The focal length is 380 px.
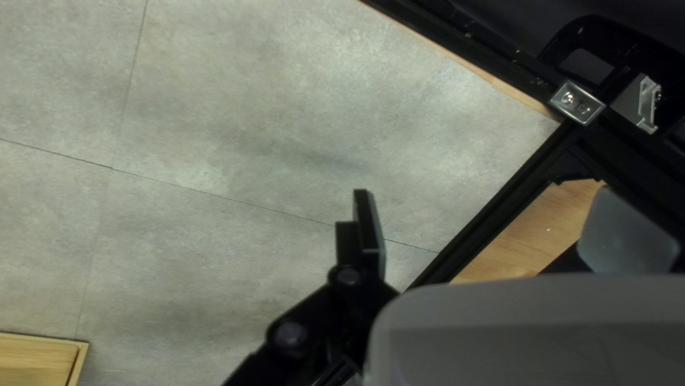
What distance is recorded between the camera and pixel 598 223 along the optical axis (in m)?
0.147

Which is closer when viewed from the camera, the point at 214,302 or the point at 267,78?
the point at 267,78

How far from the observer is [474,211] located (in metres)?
0.360

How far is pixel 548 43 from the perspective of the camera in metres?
0.265

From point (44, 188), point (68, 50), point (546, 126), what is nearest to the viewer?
point (68, 50)

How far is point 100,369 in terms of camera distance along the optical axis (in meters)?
0.422

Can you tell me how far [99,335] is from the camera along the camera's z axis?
38.3cm

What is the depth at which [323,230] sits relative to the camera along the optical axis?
341 millimetres

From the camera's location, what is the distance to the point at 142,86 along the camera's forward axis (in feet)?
0.761

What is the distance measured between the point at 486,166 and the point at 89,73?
0.291m

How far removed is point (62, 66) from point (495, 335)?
0.839 ft

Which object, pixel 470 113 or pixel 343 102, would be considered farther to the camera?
pixel 470 113

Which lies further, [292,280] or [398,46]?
[292,280]

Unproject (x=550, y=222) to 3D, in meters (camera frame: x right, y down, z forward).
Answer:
(0.217, 0.024, 0.395)

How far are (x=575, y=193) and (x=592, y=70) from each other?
13.1cm

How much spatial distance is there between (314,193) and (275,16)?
136 mm

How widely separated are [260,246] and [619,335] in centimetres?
29.4

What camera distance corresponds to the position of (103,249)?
310 mm

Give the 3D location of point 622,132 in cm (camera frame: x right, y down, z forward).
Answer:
(20.1, -4.8, 27.3)

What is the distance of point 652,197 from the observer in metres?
0.257

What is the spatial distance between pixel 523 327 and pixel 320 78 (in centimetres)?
20.7

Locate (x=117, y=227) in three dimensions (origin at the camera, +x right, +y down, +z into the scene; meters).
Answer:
(-0.172, 0.021, 0.298)

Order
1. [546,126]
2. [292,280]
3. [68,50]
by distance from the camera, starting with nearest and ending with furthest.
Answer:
[68,50], [546,126], [292,280]
